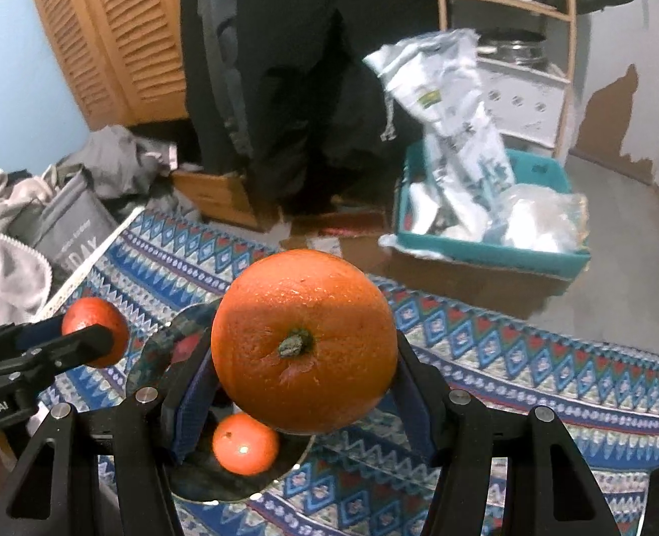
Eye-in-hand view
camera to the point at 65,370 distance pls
11.0 cm
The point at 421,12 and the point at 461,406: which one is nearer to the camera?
the point at 461,406
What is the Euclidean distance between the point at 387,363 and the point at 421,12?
66.2 cm
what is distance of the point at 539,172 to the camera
53.7 cm
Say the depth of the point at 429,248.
46.5 cm
